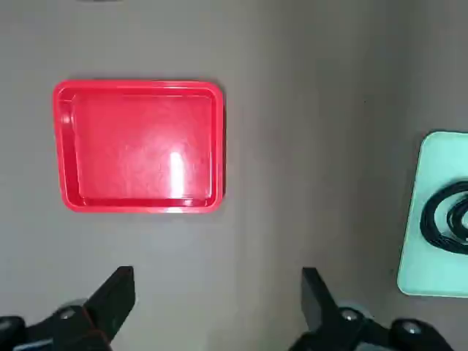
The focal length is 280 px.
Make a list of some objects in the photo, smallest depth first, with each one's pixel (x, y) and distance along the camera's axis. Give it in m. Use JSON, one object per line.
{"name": "red plastic tray", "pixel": [148, 146], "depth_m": 0.597}
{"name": "coiled black cable", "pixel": [431, 204], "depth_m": 0.626}
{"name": "mint green tray", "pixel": [425, 269], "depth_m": 0.661}

